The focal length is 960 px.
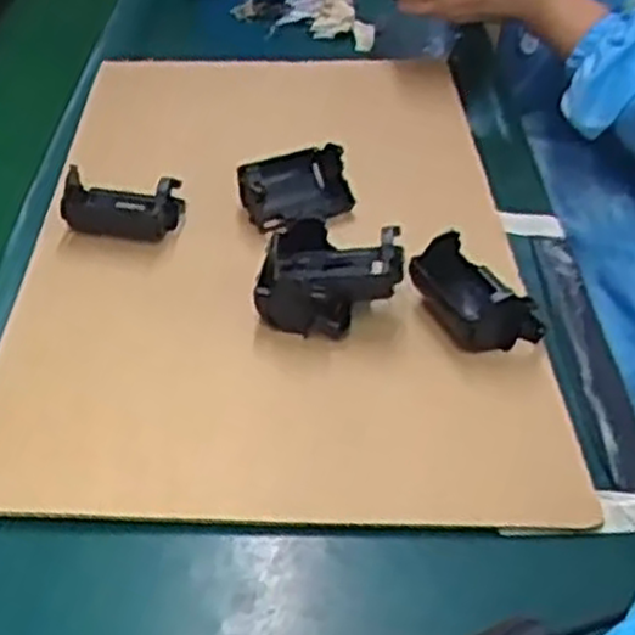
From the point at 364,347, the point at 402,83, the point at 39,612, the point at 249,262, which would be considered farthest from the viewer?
the point at 402,83

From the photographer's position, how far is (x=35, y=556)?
418mm

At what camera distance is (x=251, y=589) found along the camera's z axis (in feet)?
1.352

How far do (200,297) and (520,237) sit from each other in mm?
214

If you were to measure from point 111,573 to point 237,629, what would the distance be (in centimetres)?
6.2

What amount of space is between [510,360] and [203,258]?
200 millimetres

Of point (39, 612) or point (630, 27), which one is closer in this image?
point (39, 612)

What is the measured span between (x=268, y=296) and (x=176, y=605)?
185mm

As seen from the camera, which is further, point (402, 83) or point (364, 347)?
point (402, 83)

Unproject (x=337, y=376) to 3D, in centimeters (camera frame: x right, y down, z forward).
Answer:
(1.0, 3.2, 52.4)

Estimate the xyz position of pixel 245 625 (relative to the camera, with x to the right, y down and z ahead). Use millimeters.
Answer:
(-30, 127, 398)

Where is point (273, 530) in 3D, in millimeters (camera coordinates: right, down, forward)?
(-20, 97, 438)

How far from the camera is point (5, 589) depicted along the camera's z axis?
405mm

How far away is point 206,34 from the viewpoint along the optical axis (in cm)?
95.7

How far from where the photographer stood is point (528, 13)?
2.549 ft

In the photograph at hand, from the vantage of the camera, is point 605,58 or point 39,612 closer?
point 39,612

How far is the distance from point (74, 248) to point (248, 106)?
317 millimetres

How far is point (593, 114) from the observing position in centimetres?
74.0

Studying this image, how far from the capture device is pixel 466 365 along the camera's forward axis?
1.740ft

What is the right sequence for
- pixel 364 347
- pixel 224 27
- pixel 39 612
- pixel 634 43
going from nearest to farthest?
pixel 39 612
pixel 364 347
pixel 634 43
pixel 224 27

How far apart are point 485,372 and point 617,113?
0.977ft

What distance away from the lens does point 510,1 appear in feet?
2.520

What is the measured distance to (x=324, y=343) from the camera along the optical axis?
537mm
